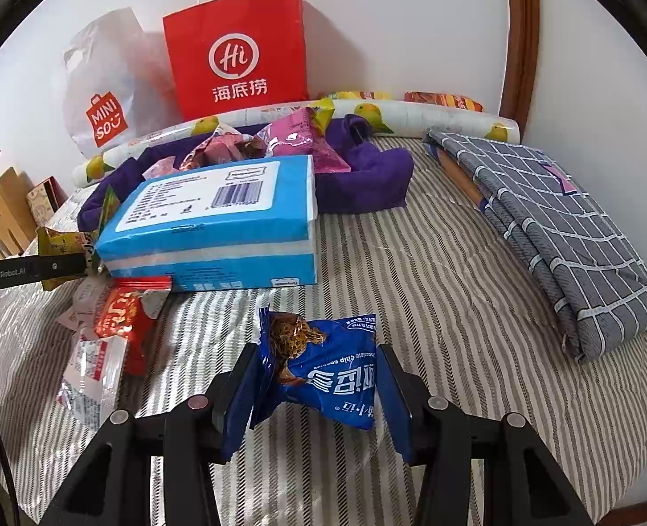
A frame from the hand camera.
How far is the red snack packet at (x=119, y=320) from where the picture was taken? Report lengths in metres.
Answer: I'd estimate 0.134 m.
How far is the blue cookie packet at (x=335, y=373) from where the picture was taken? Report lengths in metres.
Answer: I'd estimate 0.102 m.
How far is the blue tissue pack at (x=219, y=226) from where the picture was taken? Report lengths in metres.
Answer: I'd estimate 0.144 m.
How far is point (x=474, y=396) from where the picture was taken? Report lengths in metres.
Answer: I'd estimate 0.119 m.
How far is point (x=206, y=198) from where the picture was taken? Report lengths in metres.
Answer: I'd estimate 0.159 m.
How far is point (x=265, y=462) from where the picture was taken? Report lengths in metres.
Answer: I'd estimate 0.102 m.
